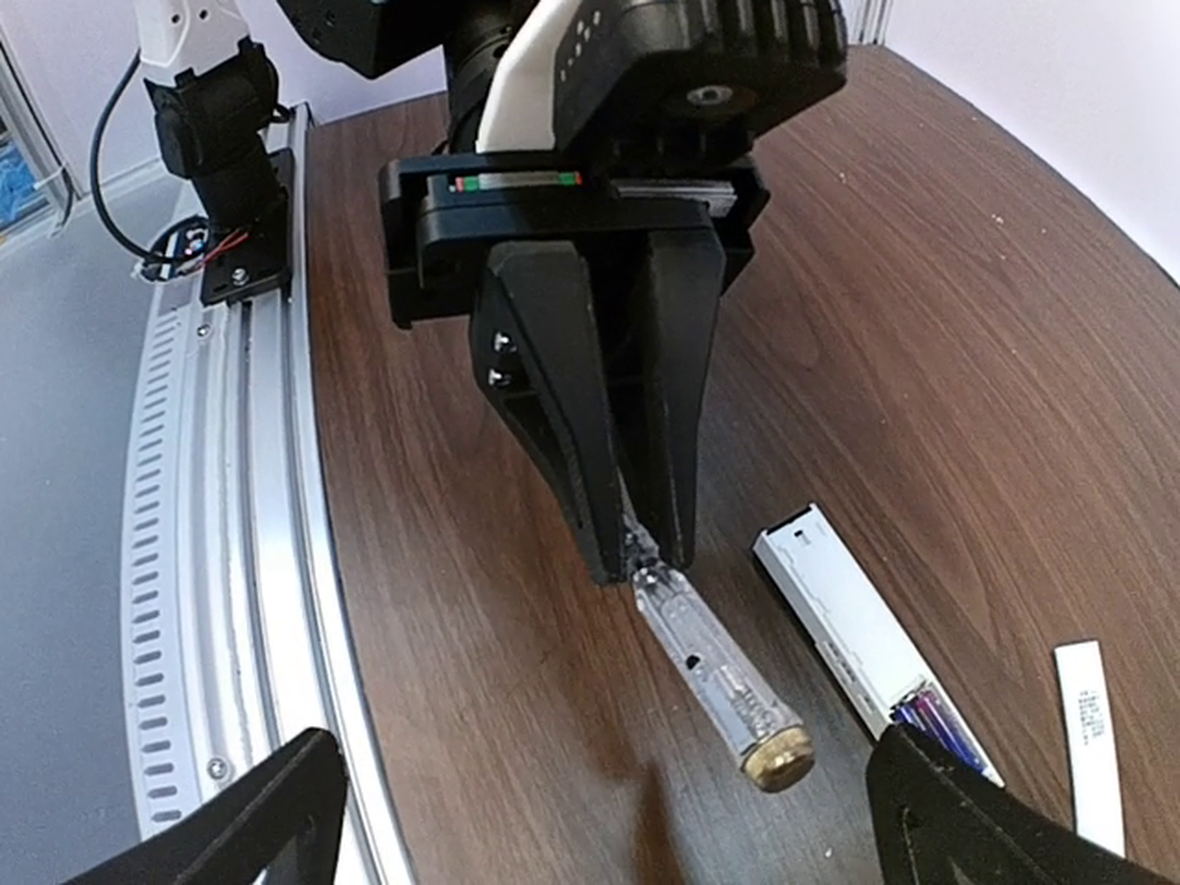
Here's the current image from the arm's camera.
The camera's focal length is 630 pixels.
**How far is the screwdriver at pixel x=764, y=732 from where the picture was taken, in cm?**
10.1 centimeters

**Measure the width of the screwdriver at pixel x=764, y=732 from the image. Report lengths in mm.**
12 millimeters

